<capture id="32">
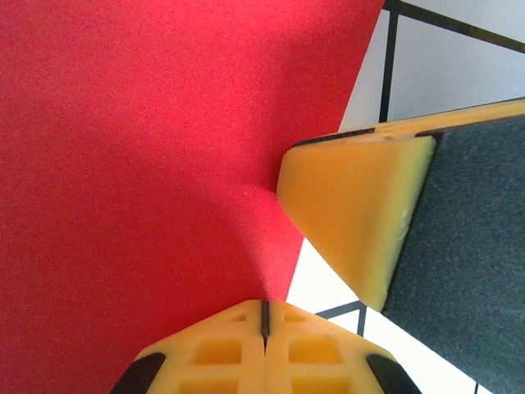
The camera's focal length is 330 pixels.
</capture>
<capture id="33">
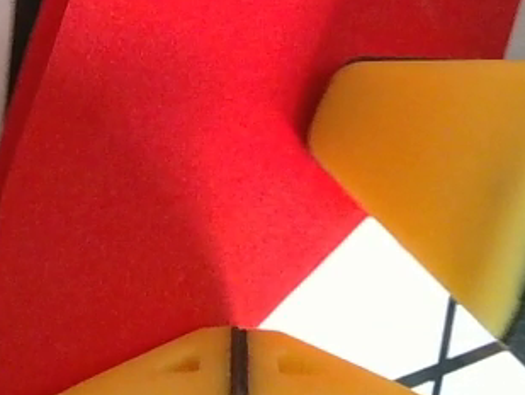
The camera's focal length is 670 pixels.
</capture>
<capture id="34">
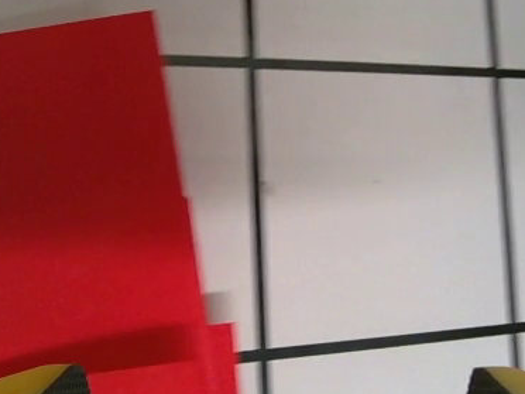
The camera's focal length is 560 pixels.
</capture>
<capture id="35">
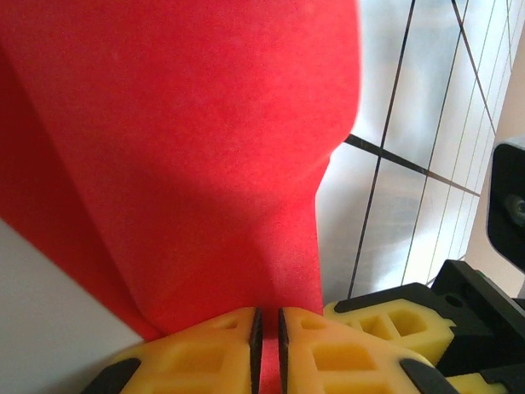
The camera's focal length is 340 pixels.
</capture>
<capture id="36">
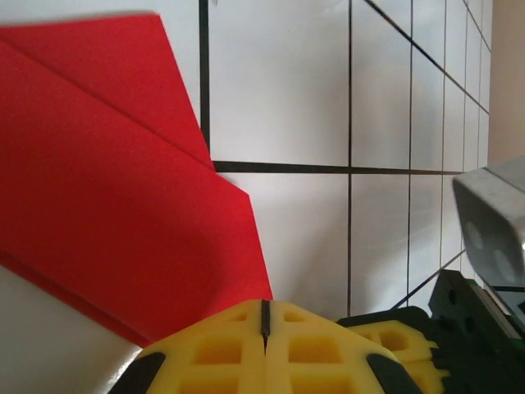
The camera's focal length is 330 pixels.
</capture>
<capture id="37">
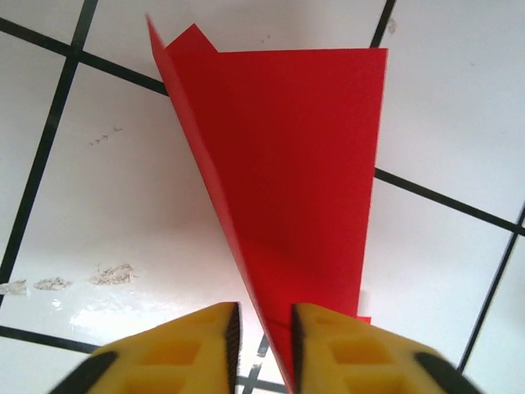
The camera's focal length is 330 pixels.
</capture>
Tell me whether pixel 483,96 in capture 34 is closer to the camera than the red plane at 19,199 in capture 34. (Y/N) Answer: N
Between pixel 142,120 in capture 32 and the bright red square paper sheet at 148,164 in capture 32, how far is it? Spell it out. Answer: One centimetre
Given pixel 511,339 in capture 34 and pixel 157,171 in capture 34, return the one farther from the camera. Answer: Pixel 511,339 in capture 34
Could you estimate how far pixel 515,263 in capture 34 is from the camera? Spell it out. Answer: Twenty-two centimetres
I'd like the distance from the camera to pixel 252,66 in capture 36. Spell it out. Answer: Twelve centimetres
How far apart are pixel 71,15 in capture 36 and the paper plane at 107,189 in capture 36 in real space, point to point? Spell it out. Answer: Four centimetres
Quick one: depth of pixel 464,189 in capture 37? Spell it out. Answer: Fourteen centimetres
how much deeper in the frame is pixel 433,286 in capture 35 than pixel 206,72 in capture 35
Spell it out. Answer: Eight centimetres
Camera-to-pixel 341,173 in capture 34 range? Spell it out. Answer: Twenty centimetres
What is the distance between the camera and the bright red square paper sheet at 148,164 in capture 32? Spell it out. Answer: Seven centimetres
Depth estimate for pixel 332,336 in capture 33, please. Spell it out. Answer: Thirteen centimetres
